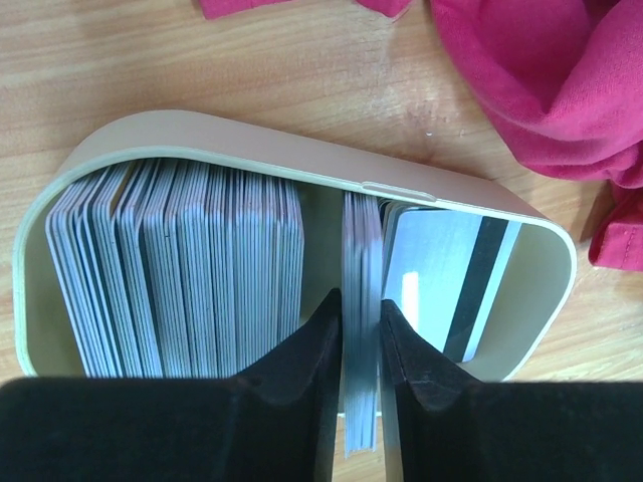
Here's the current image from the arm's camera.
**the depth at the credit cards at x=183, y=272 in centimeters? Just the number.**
10.8

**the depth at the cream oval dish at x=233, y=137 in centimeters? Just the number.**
12.7

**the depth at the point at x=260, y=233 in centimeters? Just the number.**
10.8

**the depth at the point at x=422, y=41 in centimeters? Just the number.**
14.8

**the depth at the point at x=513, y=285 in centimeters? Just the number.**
18.6

